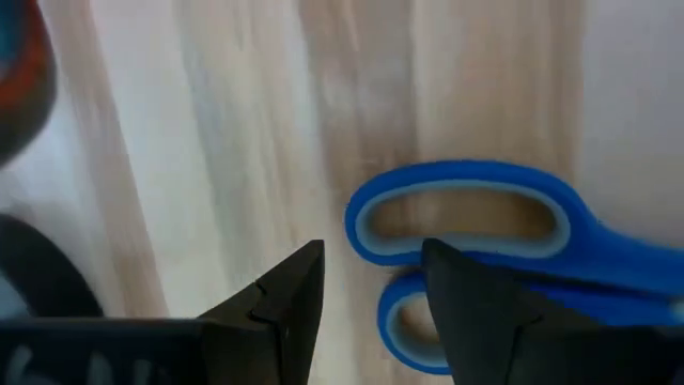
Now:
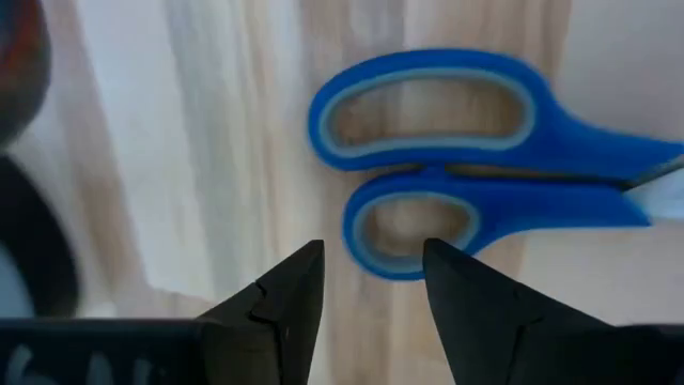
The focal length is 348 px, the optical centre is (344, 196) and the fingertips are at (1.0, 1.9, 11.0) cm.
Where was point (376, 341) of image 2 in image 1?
out of view
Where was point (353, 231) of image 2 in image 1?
[387, 325]
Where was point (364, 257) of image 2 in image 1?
[398, 349]
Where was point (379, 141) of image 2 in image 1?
[413, 246]
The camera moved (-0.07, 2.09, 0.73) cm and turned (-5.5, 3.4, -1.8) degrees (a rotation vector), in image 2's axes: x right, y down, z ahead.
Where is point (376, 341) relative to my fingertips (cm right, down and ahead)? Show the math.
Match in image 1: out of view, so can't triangulate
Depth ~ 15.2 cm
Right of the camera = (x - centre x) * depth / focal length = (376 - 344) * 15.2 / 348 = 1.4 cm
Down from the camera = (y - centre y) * depth / focal length = (341 - 196) * 15.2 / 348 = 6.3 cm
Offset = (right, down, depth) - fingertips = (1.4, 6.3, 15.2) - (1.0, 1.9, 11.0) = (0.4, 4.4, 4.2) cm
Between the fingers? no
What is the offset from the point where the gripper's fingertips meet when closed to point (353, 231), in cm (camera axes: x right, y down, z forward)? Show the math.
Match in image 1: (387, 325)
Lens distortion: small
Corrected for the turn = (387, 325) rotated by (5.5, -3.4, 1.8) degrees = (362, 289)
Shift in y = 289 - 231 = 58 px
Pixels from centre = 289 - 196 = 93 px
Depth = (focal length * move down - pixels from centre * move ahead) / shift = (348 * 2.09 - 93 * 0.73) / 58 = (727.32 - 67.89) / 58 = 659.43 / 58 = 11.4 cm
Right of the camera = (x - centre x) * depth / focal length = (353 - 344) * 11.4 / 348 = 0.3 cm
Down from the camera = (y - centre y) * depth / focal length = (231 - 196) * 11.4 / 348 = 1.1 cm
Offset = (right, down, depth) - fingertips = (0.3, 1.1, 11.4) - (1.0, 1.9, 11.0) = (-0.7, -0.8, 0.4) cm
Between the fingers? maybe
